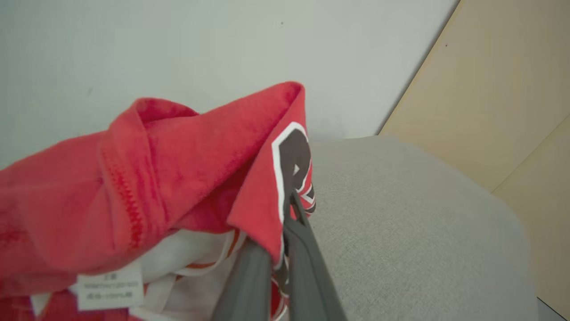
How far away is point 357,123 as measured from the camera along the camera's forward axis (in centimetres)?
88.0

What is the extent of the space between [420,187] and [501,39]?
0.588 meters

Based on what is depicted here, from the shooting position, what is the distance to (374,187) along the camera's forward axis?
14.30 inches

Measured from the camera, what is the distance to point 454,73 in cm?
69.4

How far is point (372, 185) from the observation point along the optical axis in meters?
0.368

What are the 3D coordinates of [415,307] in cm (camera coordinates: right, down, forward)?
(12.6, 12.5, 20.4)

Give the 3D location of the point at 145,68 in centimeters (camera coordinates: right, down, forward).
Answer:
(-25.2, -19.8, 38.9)

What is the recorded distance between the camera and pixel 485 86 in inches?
25.38

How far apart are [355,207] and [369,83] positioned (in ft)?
2.043

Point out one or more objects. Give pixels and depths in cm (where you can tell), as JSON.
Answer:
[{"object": "seat", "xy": [401, 231], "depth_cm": 28.9}, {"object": "clothing", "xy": [178, 178]}]

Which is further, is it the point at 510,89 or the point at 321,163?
the point at 510,89

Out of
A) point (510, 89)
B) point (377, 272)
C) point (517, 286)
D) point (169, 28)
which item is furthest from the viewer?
point (510, 89)

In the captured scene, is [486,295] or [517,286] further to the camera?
[517,286]

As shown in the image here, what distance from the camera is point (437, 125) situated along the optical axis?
77.0 cm

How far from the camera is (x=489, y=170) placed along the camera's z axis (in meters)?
0.680

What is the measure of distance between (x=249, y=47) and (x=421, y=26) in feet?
2.075

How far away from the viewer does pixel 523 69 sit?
0.590 m

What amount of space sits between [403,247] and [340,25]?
559 mm
